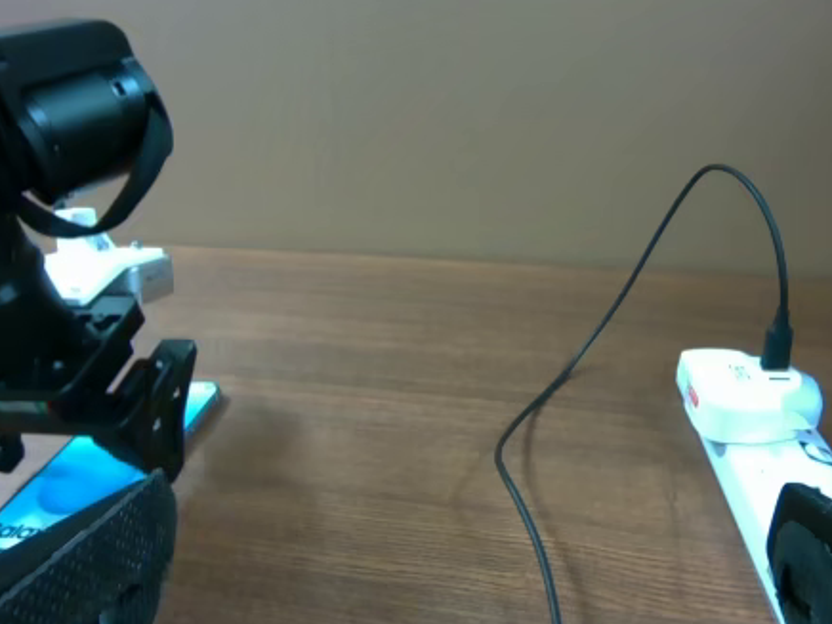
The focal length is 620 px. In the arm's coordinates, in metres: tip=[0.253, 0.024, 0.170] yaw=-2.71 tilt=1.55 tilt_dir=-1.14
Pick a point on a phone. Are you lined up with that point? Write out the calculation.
Phone: pixel (83, 476)
Spot straight below the gripper: below the picture
Error right in the picture ≈ -0.223 m
Error up in the picture ≈ 0.196 m
Picture right, in the arm's axes = (cos(yaw), sin(yaw)) = (cos(-2.71), sin(-2.71)) = (-0.908, -0.418)
Picture up, in the arm's axes = (-sin(yaw), cos(yaw)) = (0.418, -0.908)
Move = error right × picture right + error up × picture up = -0.223 × (-0.908, -0.418) + 0.196 × (0.418, -0.908) = (0.284, -0.085) m
Target = tip + move = (0.253, 0.024) + (0.284, -0.085) = (0.537, -0.061) m
Distance to move = √(0.284² + (-0.085)²) = 0.296 m
Lined up (within 0.02 m)? 0.296 ≥ 0.02, so no
